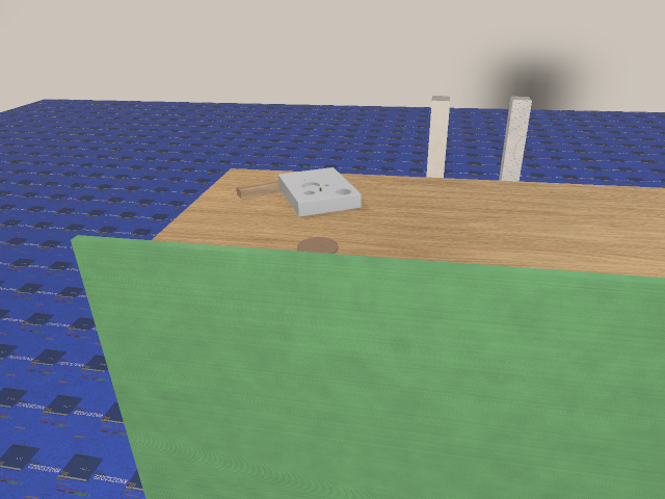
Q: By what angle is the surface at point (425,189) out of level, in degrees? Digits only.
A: 0
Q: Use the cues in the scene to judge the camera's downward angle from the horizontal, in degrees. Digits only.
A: 28
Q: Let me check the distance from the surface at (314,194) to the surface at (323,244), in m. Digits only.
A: 0.21
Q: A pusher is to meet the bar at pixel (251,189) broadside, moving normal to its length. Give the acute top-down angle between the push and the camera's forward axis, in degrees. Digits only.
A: 29
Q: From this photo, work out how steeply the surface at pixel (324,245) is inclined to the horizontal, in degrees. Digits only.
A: 0
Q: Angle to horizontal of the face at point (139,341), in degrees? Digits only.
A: 90
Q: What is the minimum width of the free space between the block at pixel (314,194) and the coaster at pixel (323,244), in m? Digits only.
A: 0.13
